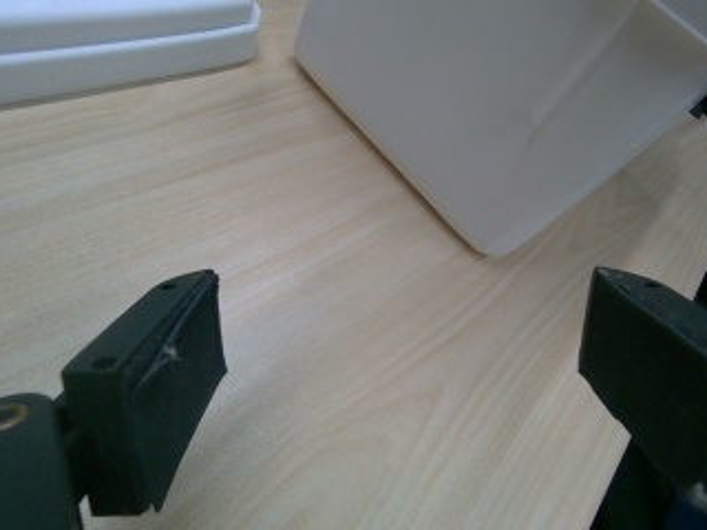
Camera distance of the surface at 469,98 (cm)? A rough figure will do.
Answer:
22
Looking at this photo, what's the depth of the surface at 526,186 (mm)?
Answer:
217
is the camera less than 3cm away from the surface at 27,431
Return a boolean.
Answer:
false
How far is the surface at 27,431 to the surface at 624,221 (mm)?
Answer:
351
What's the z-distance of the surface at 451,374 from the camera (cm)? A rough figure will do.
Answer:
21
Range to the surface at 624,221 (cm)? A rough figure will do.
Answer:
32
